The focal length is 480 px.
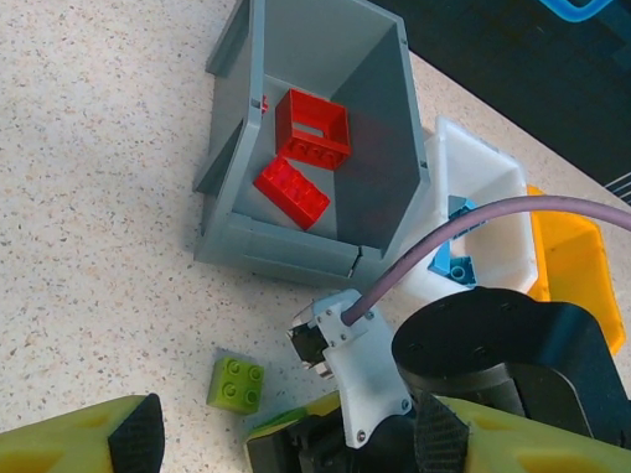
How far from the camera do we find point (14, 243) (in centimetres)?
30.7

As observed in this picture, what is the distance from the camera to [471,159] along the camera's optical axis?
20.62 inches

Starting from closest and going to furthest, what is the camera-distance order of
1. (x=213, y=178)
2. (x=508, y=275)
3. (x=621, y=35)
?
(x=213, y=178)
(x=508, y=275)
(x=621, y=35)

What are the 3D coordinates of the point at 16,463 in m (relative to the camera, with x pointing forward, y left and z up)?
(0.066, 0.044, -0.033)

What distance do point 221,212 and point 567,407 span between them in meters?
0.23

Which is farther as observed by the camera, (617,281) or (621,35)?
(617,281)

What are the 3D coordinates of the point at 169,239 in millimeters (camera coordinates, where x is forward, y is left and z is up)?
(367, 114, -2)

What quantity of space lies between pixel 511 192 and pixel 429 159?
0.362 feet

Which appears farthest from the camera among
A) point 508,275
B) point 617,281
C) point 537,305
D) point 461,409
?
point 617,281

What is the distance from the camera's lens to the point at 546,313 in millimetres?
174

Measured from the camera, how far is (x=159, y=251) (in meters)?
0.36

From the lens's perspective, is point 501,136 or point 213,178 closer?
point 213,178

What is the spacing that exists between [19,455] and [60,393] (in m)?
0.26

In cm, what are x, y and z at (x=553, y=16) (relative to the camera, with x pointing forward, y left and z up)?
(61.3, -29.2, 27.0)

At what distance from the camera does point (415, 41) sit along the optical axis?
670 mm

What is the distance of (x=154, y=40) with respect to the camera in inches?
17.54

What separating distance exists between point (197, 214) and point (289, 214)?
0.278ft

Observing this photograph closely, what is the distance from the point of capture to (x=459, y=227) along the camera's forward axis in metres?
0.21

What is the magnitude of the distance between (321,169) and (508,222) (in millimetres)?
200

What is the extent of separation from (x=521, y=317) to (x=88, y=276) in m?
0.27

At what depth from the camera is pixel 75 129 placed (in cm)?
36.5

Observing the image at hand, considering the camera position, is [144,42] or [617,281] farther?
[617,281]

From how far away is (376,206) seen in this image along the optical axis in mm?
412
